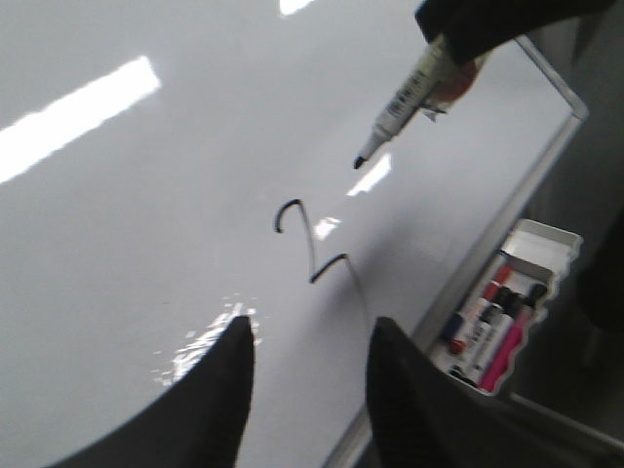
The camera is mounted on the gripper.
The stroke seen at [327, 265] sits 0.357 meters from the camera.
From the stroke seen at [327, 265] to the spot at pixel [256, 192] it is 0.075 meters.
Depth-wise, of the marker seen at [405, 97] and the spot at pixel [523, 104], the nearer is the marker seen at [405, 97].
From the viewpoint of this photo, the spot at pixel [133, 21] is 0.342 meters away.
The estimated distance from the marker seen at [405, 97] to the spot at pixel [552, 296] is 0.455 meters.
The spot at pixel [552, 296] lies at roughly 0.579 meters from the camera.
The distance between the lens and the spot at pixel [458, 385] is 0.084 meters.
The distance between the camera and the spot at pixel [123, 152] comes out to 0.311 meters.
